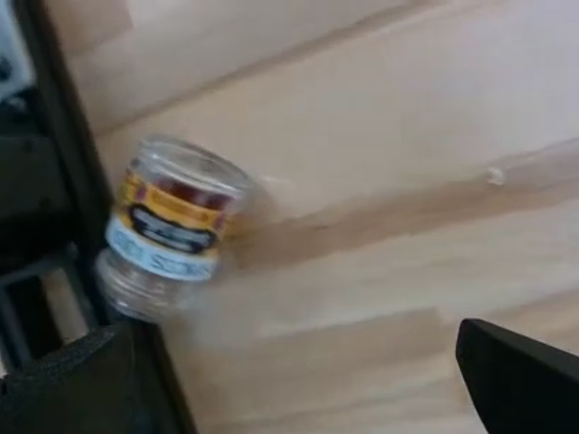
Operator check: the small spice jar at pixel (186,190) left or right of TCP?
left
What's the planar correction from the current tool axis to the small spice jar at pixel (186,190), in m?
0.032 metres left, 0.027 metres up
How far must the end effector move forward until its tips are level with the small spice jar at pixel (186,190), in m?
0.044 metres
